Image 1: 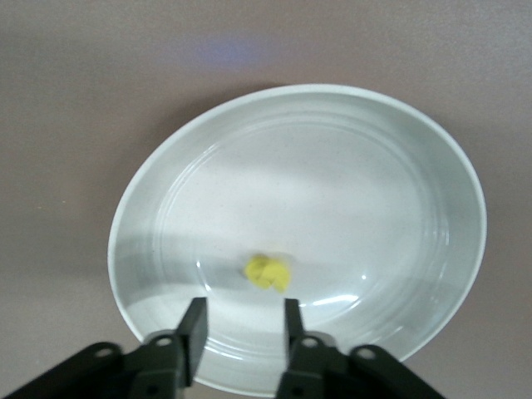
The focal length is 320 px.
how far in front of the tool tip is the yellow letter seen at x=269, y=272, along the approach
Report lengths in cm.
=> 2.3
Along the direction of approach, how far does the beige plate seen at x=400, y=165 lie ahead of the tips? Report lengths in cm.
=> 1.0
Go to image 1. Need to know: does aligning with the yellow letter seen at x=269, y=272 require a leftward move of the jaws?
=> no
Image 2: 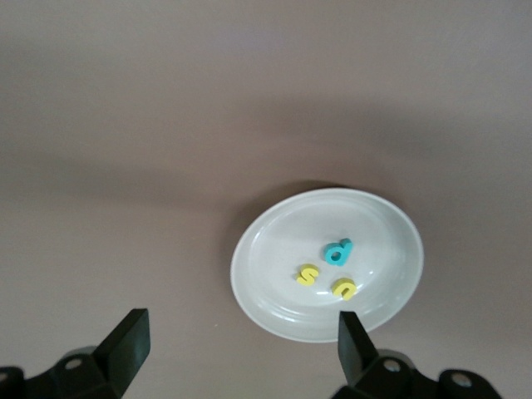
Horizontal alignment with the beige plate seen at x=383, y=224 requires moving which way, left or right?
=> right
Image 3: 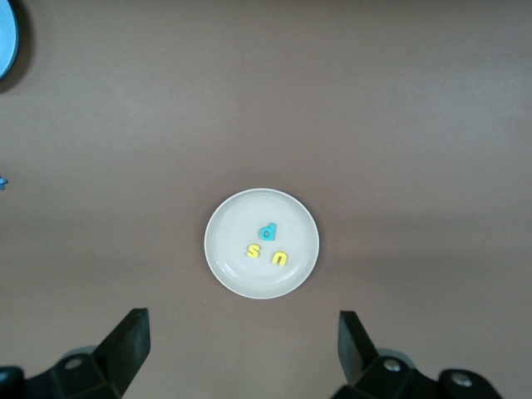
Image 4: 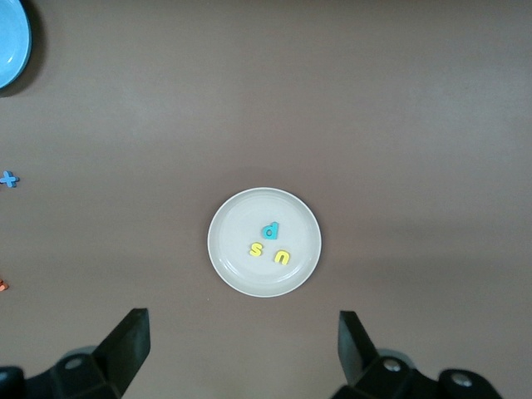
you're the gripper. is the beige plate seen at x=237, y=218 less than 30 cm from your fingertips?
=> no
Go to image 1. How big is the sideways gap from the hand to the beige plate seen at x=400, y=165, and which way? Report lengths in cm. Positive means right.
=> 7.9
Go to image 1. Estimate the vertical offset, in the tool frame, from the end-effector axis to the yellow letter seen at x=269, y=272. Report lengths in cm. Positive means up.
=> 1.6
